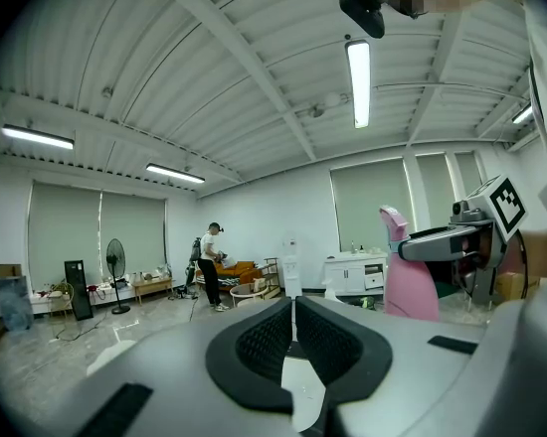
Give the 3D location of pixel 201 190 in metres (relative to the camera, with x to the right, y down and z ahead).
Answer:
(-2.108, -0.836, 4.181)

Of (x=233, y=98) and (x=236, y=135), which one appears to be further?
(x=236, y=135)

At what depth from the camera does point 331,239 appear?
262.8 centimetres

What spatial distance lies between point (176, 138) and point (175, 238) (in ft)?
8.68

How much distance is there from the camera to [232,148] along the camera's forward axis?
243.8 centimetres

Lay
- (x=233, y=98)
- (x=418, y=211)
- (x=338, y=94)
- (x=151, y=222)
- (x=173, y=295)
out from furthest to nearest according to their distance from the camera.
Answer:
1. (x=151, y=222)
2. (x=173, y=295)
3. (x=418, y=211)
4. (x=233, y=98)
5. (x=338, y=94)

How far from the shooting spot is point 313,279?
267.9 centimetres

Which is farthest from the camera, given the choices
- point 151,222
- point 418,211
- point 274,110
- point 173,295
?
point 151,222

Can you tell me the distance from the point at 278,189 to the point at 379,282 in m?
2.57

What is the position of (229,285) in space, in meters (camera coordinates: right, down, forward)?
(-0.906, 1.338, 2.804)

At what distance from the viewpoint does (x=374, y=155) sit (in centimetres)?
238.4

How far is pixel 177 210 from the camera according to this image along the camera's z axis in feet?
12.33

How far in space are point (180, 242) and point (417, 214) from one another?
5356mm

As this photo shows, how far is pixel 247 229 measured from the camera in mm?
3478

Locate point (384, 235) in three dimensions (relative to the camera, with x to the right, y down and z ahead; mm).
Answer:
(1967, 296, 2239)

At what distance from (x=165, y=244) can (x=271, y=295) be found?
295.9 centimetres

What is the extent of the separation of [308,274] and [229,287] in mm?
1621

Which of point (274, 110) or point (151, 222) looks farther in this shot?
point (151, 222)

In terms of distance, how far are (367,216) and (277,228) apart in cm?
178.6

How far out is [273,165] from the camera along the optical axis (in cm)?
309.5

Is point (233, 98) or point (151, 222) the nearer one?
point (233, 98)

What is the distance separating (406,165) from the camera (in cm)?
209.0

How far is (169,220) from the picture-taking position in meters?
3.53
